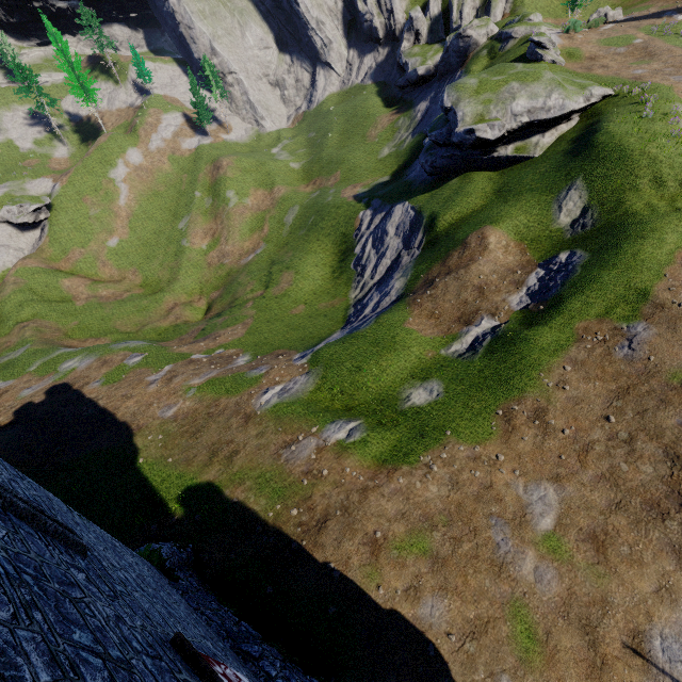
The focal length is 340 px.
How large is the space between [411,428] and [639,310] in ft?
44.3

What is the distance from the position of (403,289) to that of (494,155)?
15.7 meters

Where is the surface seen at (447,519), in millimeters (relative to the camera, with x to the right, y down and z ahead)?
(4462, 7512, 14352)

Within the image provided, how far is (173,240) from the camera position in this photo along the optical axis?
2191 inches

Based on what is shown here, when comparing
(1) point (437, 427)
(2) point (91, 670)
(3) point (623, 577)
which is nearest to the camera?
(2) point (91, 670)

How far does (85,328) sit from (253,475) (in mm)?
37910

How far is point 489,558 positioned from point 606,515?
492cm

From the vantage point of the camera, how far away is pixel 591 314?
19.0 metres

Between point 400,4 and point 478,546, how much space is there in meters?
82.3

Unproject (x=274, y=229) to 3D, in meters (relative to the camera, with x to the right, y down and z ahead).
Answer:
(-10.34, -17.29, 52.94)

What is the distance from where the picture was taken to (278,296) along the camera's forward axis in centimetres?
4122

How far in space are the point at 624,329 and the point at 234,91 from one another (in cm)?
7925

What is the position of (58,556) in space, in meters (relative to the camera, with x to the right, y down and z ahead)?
(-4.45, 3.39, 5.36)

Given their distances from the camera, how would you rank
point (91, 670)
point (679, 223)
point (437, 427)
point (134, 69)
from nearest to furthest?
point (91, 670)
point (437, 427)
point (679, 223)
point (134, 69)

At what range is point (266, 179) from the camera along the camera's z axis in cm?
5869

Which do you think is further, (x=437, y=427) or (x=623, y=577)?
(x=437, y=427)

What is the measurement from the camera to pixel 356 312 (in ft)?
111

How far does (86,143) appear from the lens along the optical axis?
66688mm

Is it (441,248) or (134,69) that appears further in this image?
(134,69)

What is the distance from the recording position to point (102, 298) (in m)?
48.5

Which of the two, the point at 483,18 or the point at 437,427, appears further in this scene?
the point at 483,18

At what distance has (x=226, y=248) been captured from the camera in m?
53.2

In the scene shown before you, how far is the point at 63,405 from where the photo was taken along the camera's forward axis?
91.6 ft
